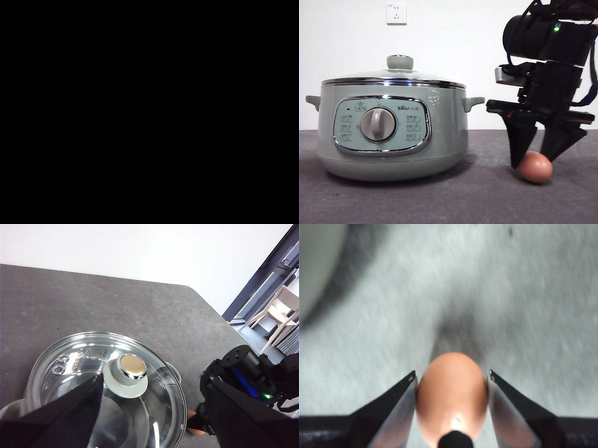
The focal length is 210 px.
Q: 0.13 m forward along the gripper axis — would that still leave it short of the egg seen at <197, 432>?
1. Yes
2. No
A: 1. Yes
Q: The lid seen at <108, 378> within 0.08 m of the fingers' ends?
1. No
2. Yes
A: 1. No
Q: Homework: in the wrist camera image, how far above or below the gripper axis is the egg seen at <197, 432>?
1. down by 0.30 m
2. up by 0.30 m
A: 1. down by 0.30 m
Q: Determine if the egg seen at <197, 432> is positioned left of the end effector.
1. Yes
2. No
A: 2. No
